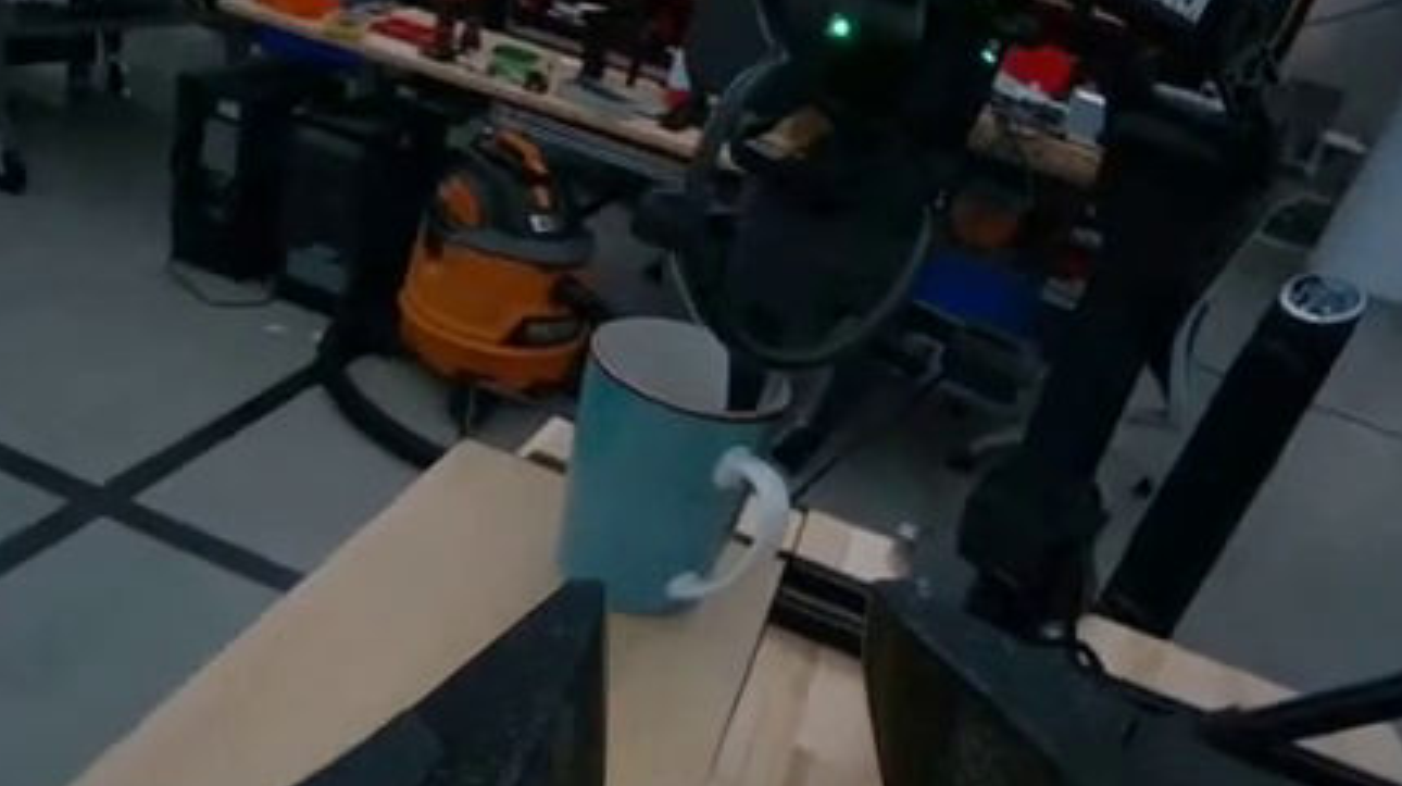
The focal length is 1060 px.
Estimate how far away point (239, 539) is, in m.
2.041
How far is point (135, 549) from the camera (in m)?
1.937
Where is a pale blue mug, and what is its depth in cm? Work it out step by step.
Location: (660, 468)
Edges: (572, 457), (782, 480)
Span in the image = sqrt((782 - 572)^2 + (480 - 457)^2) = 211 px
Actual span: about 9.3 cm
Distance from the camera = focal length * actual span / span in the image = 1060 * 9.3 / 211 = 46.7 cm
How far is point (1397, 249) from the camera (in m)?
4.835
